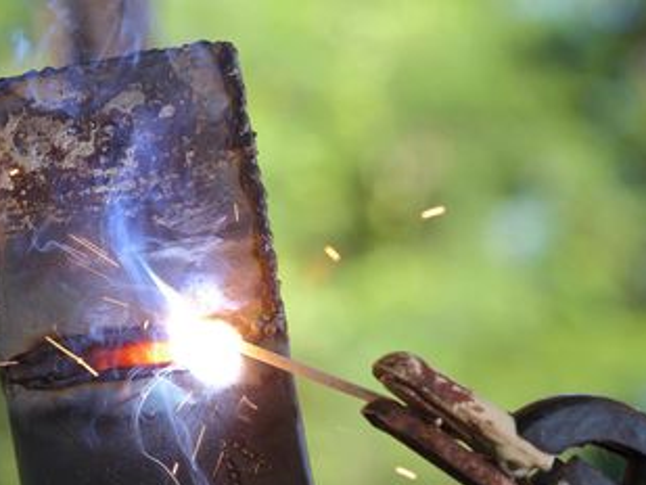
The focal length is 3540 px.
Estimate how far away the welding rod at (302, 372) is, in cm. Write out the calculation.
Edge pixels: (239, 346), (377, 399)
Real size: about 3.9 cm
Size in the image = sqrt((377 - 239)^2 + (399 - 346)^2) = 148 px
Depth = focal length * real size / size in the image = 3540 * 3.9 / 148 = 93.3 cm
